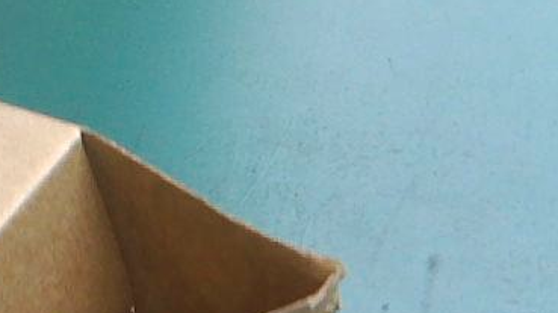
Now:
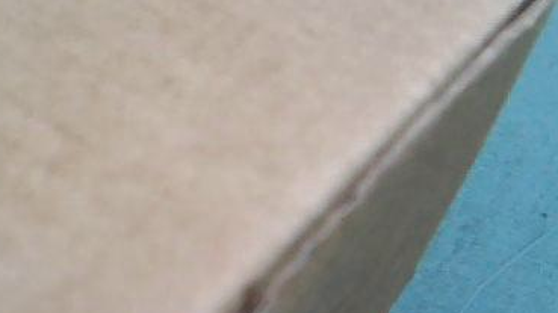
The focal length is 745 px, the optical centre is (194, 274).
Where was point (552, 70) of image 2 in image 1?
[221, 97]
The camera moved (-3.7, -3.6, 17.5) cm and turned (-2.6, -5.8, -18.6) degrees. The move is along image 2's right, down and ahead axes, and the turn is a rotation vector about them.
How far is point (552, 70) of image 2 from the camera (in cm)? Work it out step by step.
Same point in image 1: (221, 97)
Lens distortion: small
Without the rotation = (221, 97) rotated by (2.6, 5.8, 18.6) degrees = (359, 90)
Disparity in x = 359 − 552 = -193 px
Pixels from centre = 359 − 194 = 165 px
Depth = (focal length × move right − pixels from centre × move ahead) ÷ disparity = (745 × (-3.7) − 165 × 17.5) ÷ (-193) = (-2756.5 − 2887.5) ÷ (-193) = -5644 ÷ (-193) = 29.2 cm
